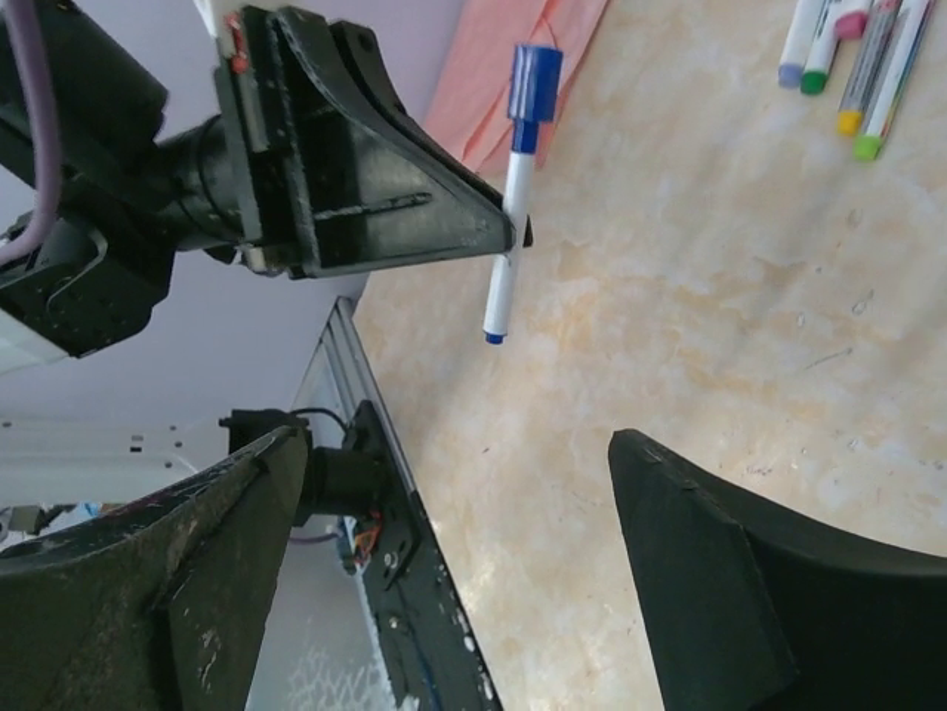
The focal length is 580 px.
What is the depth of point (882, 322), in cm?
22.7
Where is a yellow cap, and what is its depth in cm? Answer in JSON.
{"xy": [850, 119], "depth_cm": 24.5}
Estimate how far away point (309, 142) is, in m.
0.223
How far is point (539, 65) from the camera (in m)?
0.187
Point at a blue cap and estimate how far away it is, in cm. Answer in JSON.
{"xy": [537, 65], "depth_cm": 18.7}
